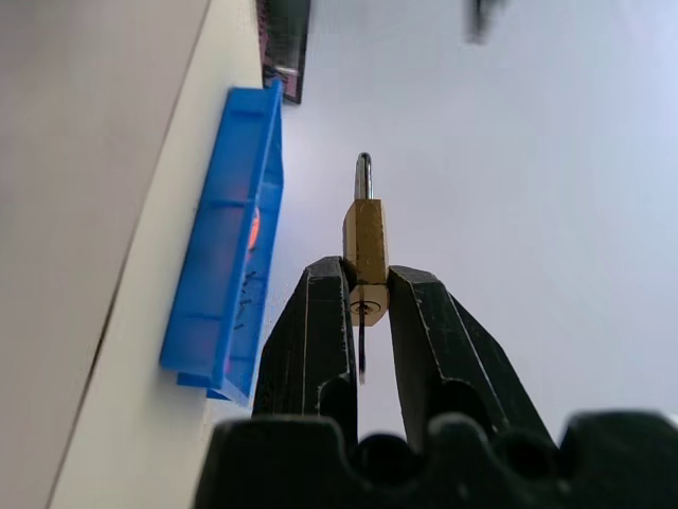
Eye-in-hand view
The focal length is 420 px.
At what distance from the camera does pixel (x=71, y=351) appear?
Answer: 22.7 cm.
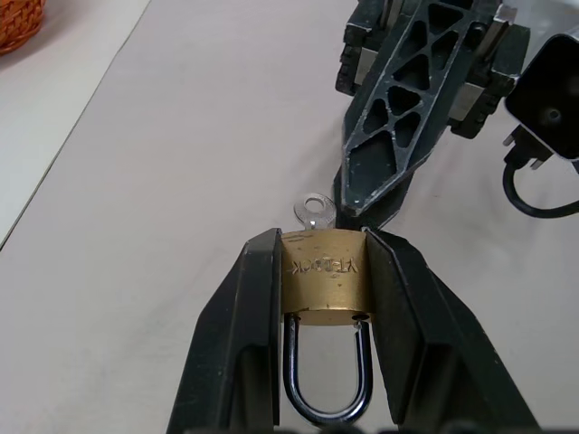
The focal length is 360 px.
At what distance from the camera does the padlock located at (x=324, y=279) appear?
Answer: 8.6 cm.
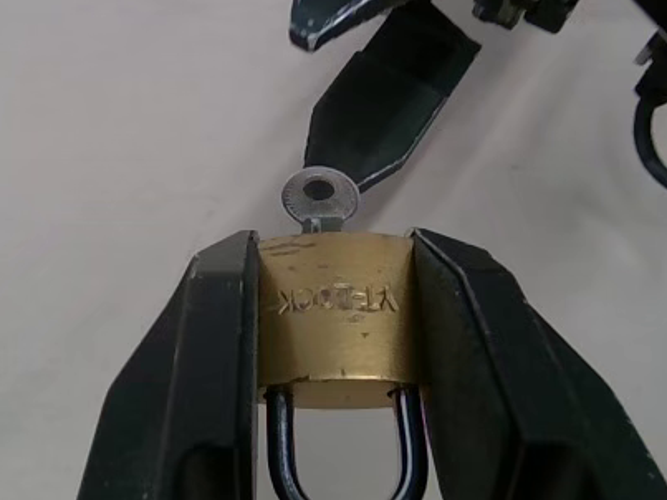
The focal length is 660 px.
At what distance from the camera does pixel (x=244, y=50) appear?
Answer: 28.1 cm.
